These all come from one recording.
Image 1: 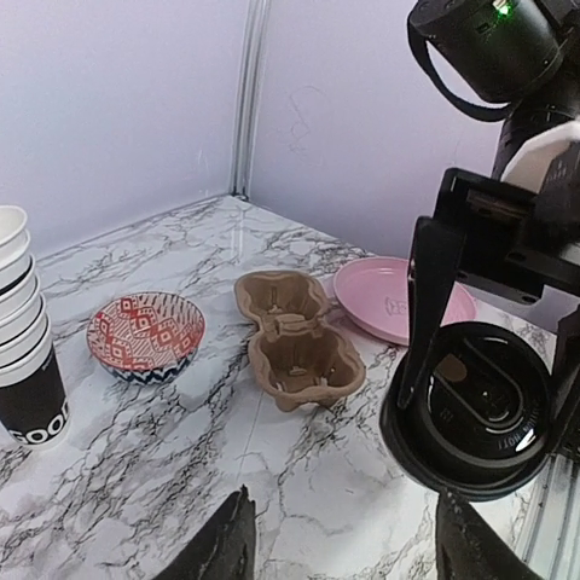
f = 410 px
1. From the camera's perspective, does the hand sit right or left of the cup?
right
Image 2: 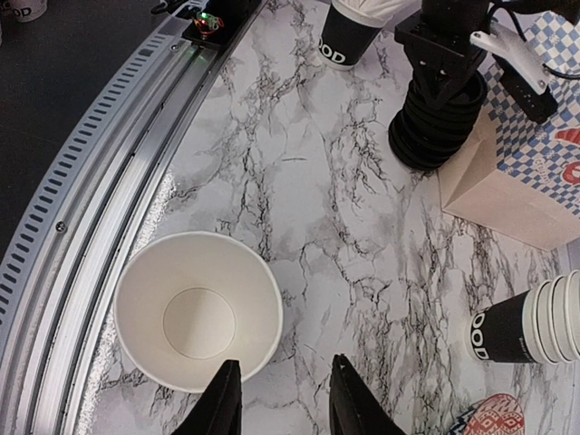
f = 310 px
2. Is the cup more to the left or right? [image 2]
left
